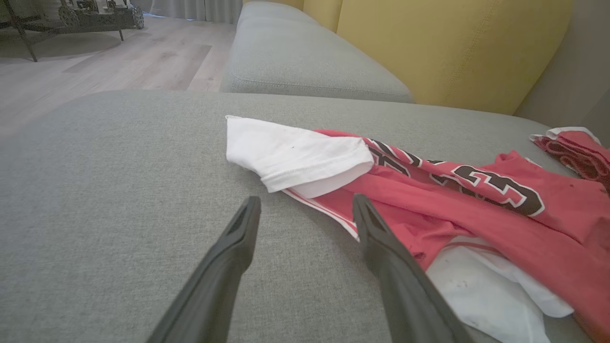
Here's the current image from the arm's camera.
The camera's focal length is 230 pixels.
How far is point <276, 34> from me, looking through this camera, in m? 0.904 m
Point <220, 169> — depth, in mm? 235 mm
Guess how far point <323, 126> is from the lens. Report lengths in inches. 13.0 in
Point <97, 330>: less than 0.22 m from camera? Yes
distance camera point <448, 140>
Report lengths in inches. 13.6 in
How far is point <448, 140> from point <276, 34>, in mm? 797 mm
